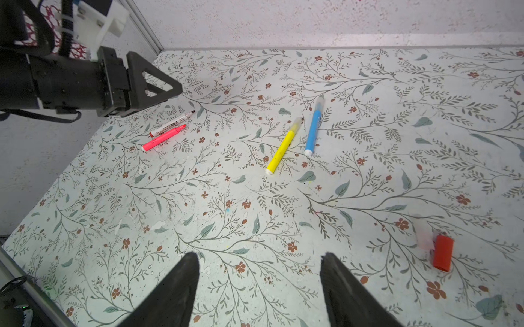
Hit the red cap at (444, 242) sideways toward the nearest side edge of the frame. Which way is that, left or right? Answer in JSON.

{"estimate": "right"}

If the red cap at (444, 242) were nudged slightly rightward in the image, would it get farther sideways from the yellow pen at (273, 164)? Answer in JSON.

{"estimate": "yes"}

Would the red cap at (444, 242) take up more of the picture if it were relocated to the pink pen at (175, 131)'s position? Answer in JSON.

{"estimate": "no"}

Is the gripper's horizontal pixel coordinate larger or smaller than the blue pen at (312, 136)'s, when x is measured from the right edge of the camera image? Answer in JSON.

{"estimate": "larger"}

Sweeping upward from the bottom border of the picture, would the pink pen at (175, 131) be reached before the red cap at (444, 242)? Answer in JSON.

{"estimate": "no"}

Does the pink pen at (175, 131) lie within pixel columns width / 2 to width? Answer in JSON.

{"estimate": "no"}

